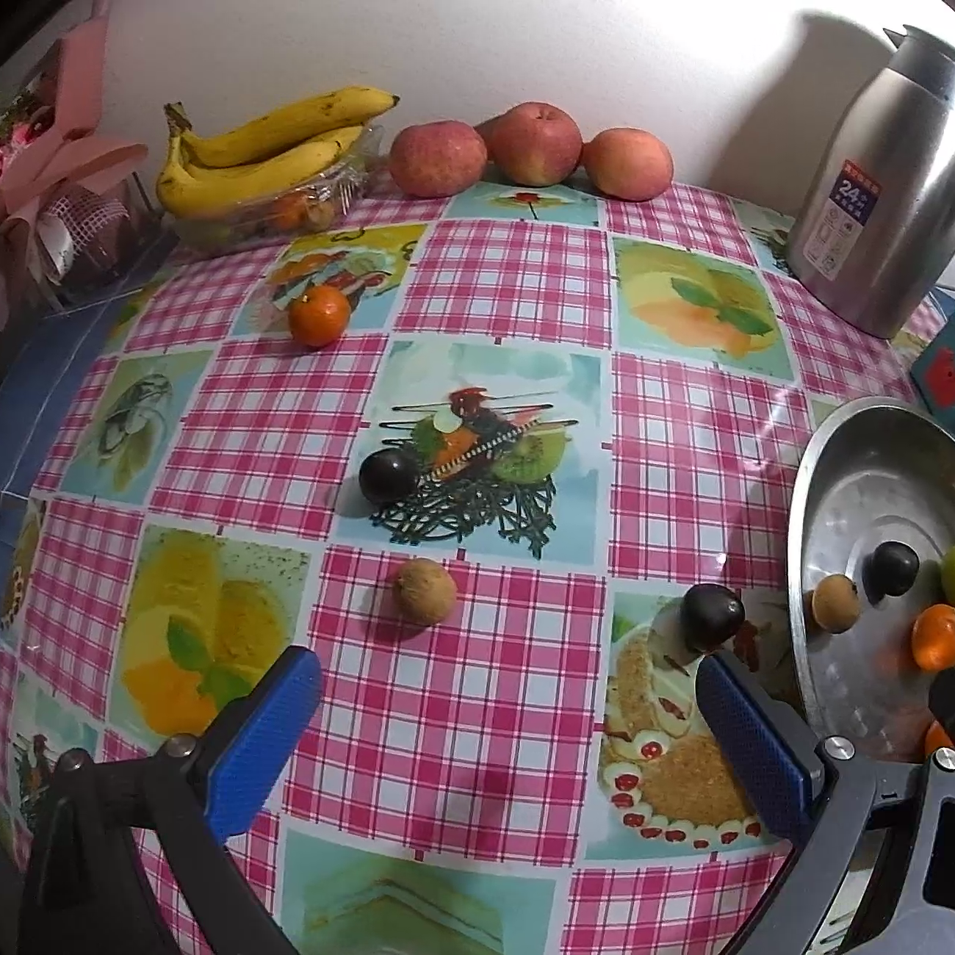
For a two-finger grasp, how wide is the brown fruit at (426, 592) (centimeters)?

Close to 2.4 centimeters.

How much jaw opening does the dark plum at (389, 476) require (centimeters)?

I'd say 2.7 centimeters.

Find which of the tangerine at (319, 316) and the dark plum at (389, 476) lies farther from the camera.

The tangerine.

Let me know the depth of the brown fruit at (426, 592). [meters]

Somewhere near 0.160 meters.

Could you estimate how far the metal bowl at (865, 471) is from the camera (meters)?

About 0.199 meters from the camera.

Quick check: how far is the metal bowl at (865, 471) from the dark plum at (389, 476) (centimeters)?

I'd say 25.7 centimeters.

